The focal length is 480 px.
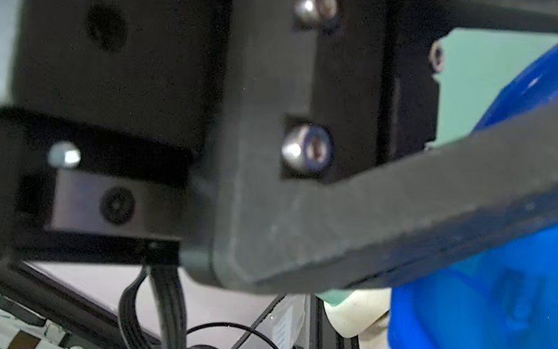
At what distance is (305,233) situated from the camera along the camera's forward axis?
0.219ft

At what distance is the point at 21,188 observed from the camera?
7.2cm

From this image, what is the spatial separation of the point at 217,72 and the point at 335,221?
34 millimetres

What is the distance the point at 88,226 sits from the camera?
0.076 meters

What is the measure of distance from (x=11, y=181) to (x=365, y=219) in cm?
4.8

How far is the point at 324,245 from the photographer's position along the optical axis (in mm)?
65

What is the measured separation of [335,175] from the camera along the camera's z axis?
0.074 metres

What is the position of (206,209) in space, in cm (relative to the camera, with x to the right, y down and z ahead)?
(-1.1, 0.5, 7.9)

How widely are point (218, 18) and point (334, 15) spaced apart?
0.072 ft

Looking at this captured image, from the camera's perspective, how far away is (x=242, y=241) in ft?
0.233

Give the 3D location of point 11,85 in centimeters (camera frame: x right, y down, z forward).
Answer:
(-3.4, -1.0, 6.9)

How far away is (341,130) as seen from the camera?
76 mm

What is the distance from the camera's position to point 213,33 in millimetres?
87

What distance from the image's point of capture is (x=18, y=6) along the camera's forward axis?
7.1 cm

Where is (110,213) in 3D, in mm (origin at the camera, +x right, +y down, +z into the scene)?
(-25, 6, 79)
